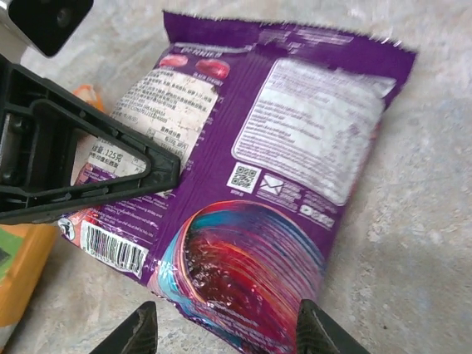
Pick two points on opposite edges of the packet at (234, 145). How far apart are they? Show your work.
Physical span ≈ 14.7 cm
Opposite edges: (176, 305), (280, 23)
Apparent span = √((280 - 176)² + (305 - 23)²) = 301 px
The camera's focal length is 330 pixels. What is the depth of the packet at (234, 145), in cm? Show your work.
Distance from the camera = focal length × physical span / apparent span = 330 × 14.7 / 301 = 16.1 cm
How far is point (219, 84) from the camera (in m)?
0.16
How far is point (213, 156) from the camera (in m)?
0.15
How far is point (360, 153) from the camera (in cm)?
14.5
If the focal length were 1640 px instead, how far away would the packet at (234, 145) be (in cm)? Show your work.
Distance from the camera = focal length × physical span / apparent span = 1640 × 14.7 / 301 = 80.1 cm
